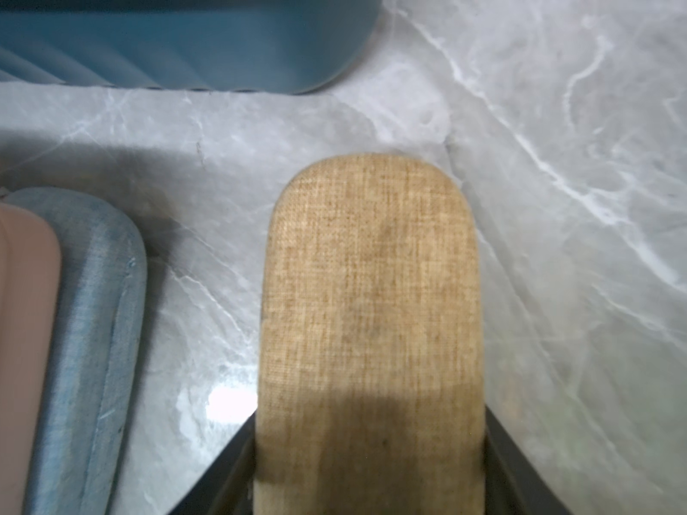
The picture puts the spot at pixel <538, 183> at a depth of 5 inches.
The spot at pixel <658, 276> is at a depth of 4 inches.
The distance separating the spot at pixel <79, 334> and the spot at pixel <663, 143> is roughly 9 inches.
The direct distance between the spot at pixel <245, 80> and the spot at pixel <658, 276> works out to 7 inches.
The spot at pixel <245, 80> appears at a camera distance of 5 inches.
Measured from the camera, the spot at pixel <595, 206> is 4 inches away.
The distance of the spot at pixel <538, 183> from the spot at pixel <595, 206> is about 1 inch.
